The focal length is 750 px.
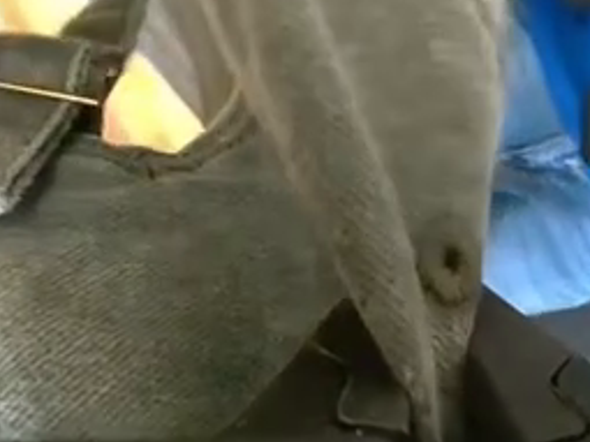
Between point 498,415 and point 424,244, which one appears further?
point 424,244

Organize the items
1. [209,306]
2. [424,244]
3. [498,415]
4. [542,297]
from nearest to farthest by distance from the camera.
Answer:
[498,415] → [424,244] → [209,306] → [542,297]

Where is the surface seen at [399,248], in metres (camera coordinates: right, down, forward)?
(0.012, 0.003, 0.087)

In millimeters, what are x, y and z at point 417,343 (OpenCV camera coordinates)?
(13, 12, 77)

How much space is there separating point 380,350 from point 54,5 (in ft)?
0.858

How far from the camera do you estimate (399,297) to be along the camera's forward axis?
0.082m

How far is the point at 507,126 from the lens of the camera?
0.759 meters

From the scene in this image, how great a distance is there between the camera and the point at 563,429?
0.060 metres

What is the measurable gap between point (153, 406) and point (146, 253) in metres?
0.024

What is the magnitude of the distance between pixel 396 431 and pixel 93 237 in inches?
3.02

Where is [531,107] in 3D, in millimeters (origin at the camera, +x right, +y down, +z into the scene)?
(239, -115, 736)

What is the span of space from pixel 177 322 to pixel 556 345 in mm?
60

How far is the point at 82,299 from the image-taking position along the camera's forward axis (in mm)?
121

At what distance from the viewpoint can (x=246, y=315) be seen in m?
0.114

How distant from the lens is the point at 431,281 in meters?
0.088

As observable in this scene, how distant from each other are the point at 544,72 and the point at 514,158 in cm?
10.2

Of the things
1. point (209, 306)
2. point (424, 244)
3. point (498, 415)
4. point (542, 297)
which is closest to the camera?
point (498, 415)

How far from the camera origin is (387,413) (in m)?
0.064

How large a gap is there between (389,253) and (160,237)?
48mm

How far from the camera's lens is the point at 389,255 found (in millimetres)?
86

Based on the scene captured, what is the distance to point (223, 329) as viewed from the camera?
0.115m

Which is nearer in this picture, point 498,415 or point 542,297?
point 498,415

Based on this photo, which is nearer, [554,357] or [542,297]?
[554,357]
